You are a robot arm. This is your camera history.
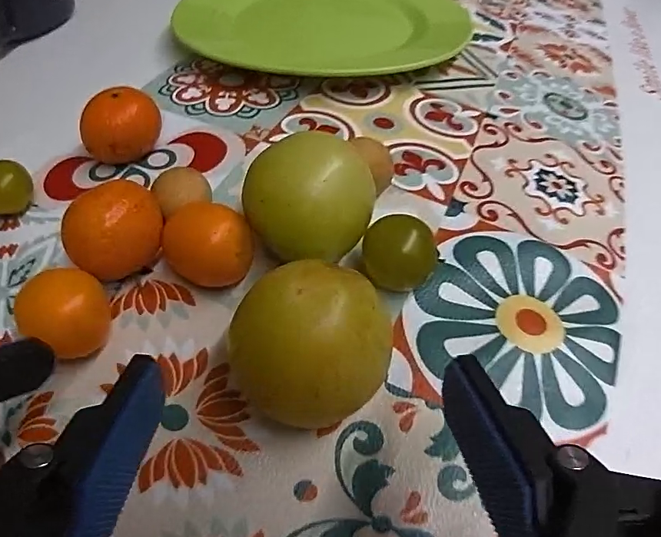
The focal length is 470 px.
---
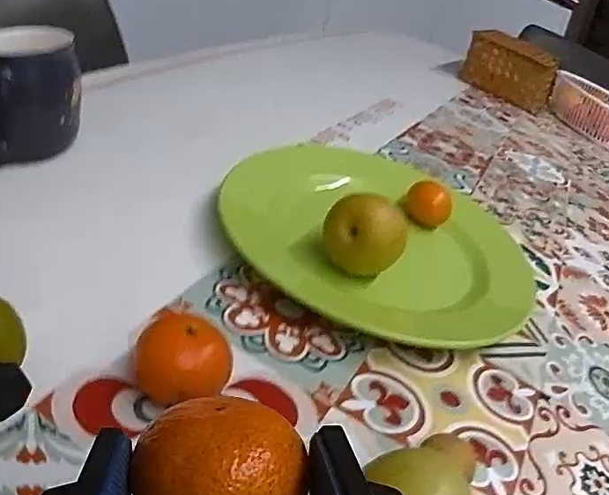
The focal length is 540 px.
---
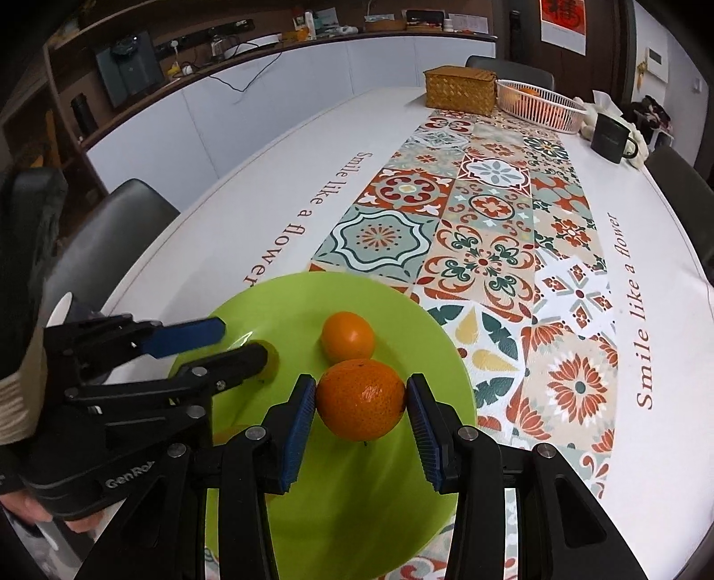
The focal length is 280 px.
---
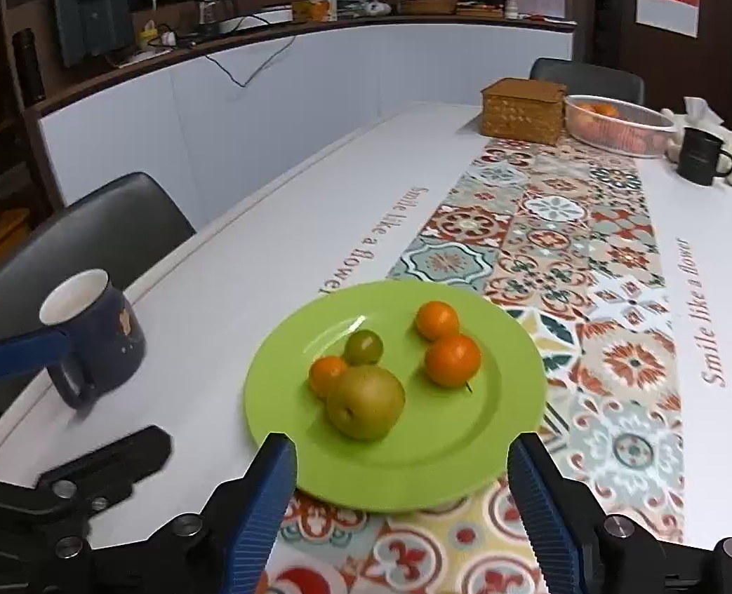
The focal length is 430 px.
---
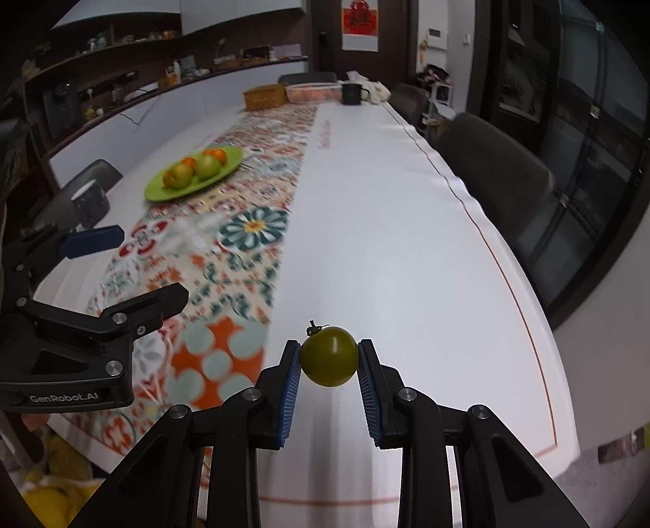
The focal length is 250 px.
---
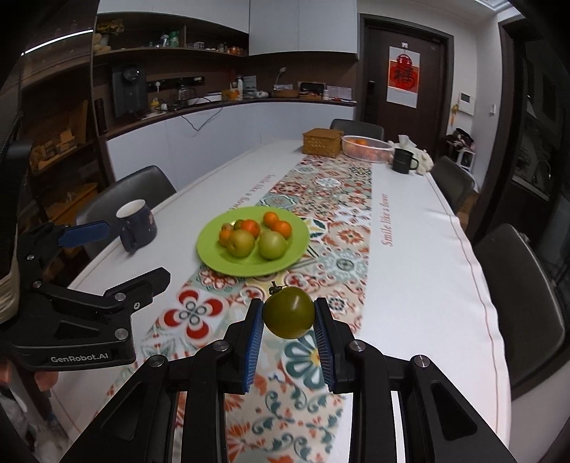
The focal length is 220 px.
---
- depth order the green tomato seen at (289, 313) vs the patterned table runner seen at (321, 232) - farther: The patterned table runner.
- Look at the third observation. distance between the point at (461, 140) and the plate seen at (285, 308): 16 inches.
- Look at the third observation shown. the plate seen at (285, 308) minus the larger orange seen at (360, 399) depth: 4 inches.
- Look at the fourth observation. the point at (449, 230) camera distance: 20 inches.
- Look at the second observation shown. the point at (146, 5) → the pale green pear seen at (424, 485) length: 51 inches.
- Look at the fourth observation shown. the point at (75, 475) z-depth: 4 inches.
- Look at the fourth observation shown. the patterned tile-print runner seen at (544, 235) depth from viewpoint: 19 inches.
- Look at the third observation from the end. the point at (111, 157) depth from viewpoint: 34 inches.
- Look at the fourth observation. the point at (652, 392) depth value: 11 inches.
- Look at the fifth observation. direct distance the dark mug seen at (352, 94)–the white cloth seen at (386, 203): 31 inches.
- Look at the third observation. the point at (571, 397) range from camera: 6 inches.
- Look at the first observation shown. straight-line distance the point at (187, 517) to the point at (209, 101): 9 inches.
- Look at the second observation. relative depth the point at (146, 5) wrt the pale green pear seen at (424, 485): 40 inches.
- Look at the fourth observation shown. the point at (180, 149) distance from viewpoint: 41 inches.
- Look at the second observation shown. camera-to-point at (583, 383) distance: 12 inches.
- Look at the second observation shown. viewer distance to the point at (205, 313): 11 inches.
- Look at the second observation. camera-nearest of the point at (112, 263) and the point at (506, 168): The point at (112, 263).
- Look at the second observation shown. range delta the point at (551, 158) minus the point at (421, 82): -5 inches.
